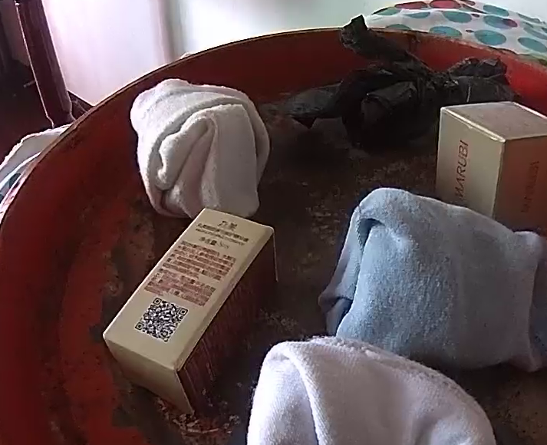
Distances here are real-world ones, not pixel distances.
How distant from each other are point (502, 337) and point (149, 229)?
0.156 meters

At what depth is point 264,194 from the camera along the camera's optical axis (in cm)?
22.5

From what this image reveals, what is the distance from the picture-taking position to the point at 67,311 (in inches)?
7.20

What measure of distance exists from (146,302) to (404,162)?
0.153 metres

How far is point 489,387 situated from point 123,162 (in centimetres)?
20.2

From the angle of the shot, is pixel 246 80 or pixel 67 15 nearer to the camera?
pixel 246 80

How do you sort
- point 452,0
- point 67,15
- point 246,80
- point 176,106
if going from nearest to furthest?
point 176,106, point 246,80, point 452,0, point 67,15

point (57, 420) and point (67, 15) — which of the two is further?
point (67, 15)

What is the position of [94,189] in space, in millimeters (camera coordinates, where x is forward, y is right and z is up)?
(228, -91, 19)

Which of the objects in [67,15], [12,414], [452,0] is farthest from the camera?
[67,15]

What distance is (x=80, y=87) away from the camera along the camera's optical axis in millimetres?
1496

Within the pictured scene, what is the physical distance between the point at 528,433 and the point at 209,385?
0.107 m

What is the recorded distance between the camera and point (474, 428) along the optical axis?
0.089 metres

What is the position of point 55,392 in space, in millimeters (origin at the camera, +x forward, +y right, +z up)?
(154, -83, -57)

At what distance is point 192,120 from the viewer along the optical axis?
0.582ft

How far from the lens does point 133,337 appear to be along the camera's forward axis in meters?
0.134

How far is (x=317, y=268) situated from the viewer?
0.614 ft

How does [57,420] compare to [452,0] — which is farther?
[452,0]

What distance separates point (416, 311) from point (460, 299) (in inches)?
0.55

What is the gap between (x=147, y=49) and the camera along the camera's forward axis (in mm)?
1005

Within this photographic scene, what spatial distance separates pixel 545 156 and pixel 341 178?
0.319 ft

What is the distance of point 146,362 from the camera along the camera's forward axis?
0.131 meters

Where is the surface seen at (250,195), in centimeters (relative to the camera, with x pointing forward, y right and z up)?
(19.5, -1.0, 1.1)
